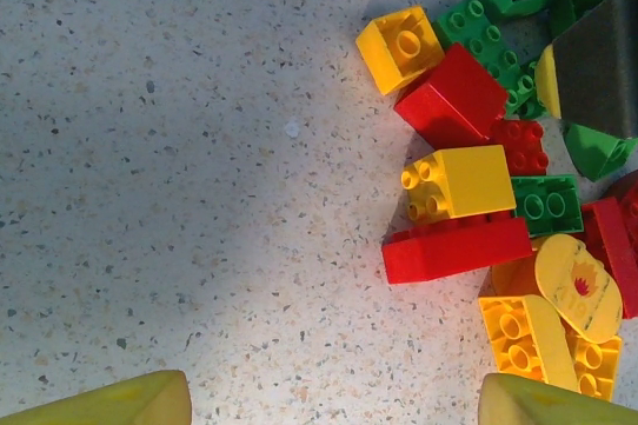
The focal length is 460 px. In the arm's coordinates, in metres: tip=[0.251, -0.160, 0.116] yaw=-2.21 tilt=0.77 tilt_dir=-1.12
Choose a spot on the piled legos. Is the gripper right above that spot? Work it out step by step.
Piled legos: at (457, 183)
Spot straight below the gripper: (229, 355)
Gap right in the image ≈ 0.091 m
Gap up in the image ≈ 0.075 m
Image right, in the arm's axes = (cos(yaw), sin(yaw)) = (cos(-2.21), sin(-2.21)) = (-0.597, -0.803)
Image up, in the arm's axes = (-sin(yaw), cos(yaw)) = (0.803, -0.597)
Move = gap right × image right + gap up × image up = 0.091 × (-0.597, -0.803) + 0.075 × (0.803, -0.597) = (0.006, -0.118) m
Goal = tip + move = (0.251, -0.160) + (0.006, -0.118) = (0.257, -0.278) m
Distance to move = √(0.006² + (-0.118)²) = 0.118 m
Lined up (within 0.02 m)? 0.118 ≥ 0.02, so no
